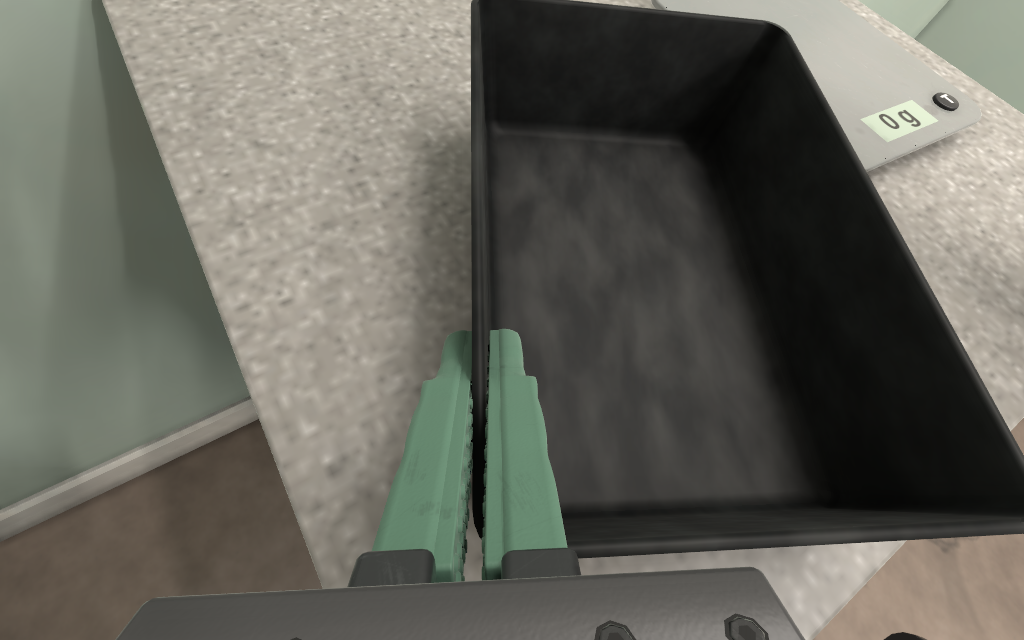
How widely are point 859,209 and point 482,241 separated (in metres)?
0.164

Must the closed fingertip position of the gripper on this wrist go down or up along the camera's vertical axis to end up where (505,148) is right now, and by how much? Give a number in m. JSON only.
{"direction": "up", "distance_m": 0.117}

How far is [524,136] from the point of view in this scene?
276mm

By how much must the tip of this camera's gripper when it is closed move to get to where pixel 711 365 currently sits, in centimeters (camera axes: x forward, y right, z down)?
(5.0, 11.0, 1.1)

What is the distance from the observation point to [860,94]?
31.6 centimetres

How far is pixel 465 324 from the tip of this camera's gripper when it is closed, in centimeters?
5.1

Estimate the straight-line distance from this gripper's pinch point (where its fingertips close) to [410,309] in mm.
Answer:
65

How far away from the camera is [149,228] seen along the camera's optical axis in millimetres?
515

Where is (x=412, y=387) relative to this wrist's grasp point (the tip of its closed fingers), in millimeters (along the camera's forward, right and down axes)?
(31, -34, 19)

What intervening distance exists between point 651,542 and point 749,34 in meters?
0.265

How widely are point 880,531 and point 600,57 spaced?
0.804ft

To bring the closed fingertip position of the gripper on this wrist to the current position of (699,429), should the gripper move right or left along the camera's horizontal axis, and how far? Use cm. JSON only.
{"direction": "right", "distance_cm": 9.7}

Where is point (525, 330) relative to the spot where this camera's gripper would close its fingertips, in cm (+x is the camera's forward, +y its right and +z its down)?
(4.7, 1.7, -0.6)

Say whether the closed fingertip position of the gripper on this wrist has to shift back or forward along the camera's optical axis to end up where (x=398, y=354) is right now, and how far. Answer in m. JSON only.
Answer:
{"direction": "forward", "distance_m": 0.038}

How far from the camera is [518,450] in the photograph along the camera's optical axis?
9.7cm

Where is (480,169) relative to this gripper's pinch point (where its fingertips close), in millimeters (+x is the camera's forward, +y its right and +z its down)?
(-4, -1, -68)

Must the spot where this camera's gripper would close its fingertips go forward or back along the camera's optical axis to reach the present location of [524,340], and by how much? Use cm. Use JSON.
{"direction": "forward", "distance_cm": 4.4}

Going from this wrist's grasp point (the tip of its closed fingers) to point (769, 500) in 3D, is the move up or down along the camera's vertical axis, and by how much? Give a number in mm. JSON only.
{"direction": "down", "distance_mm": 66}

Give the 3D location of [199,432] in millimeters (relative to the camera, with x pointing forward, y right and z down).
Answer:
(920, -657, 237)

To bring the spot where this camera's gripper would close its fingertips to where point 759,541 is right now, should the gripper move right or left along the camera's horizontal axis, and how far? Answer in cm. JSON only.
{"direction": "right", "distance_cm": 7.5}
